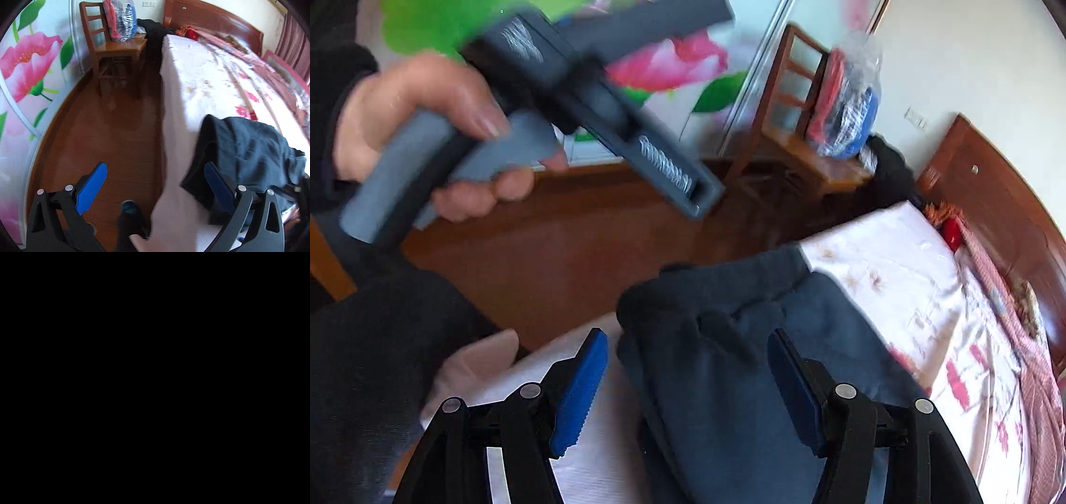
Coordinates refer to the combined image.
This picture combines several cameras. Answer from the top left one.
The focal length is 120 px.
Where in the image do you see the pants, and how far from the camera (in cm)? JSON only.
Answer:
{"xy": [242, 147], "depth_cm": 14.9}

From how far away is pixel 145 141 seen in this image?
80.9 centimetres

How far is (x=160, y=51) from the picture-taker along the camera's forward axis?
114.1 cm

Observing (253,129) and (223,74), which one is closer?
(253,129)

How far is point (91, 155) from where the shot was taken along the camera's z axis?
701mm

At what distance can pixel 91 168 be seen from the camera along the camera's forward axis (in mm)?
656

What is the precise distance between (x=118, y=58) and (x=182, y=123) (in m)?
1.100

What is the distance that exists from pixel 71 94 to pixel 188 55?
1.000m

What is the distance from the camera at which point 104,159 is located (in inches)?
27.78

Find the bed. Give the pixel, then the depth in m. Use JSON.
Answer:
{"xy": [203, 77], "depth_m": 0.376}

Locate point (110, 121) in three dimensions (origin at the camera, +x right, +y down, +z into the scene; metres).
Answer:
(-0.335, -0.064, 0.874)

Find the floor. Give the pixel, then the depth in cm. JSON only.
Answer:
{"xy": [97, 126], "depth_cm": 83.7}

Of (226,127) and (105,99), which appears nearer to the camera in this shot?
(226,127)

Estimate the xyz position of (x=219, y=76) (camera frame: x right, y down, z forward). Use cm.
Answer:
(27.1, -22.6, 41.2)

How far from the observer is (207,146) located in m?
0.159

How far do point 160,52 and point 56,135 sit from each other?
1.341 metres

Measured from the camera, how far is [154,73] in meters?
1.342

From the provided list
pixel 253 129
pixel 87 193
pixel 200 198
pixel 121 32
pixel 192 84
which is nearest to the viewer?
pixel 87 193

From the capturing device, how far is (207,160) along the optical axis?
0.151 m

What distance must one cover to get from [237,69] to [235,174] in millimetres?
785
